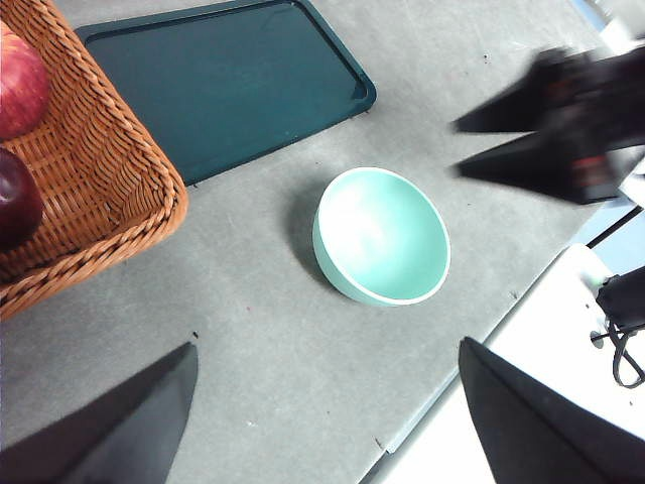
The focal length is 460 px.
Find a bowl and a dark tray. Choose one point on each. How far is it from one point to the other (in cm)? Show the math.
Bowl: pixel (383, 237), depth ≈ 43.3 cm
Dark tray: pixel (223, 85), depth ≈ 42.4 cm
Offset across the image ≈ 20.5 cm
Depth offset = 43.3 − 42.4 = 0.9 cm
Straight-line distance = √(offset across the image² + depth offset²) = √(20.5² + 0.9²) = 20.5 cm
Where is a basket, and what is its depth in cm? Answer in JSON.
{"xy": [102, 202], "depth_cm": 32.6}
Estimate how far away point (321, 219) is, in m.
0.34
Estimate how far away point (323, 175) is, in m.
0.43
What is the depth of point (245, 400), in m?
0.32
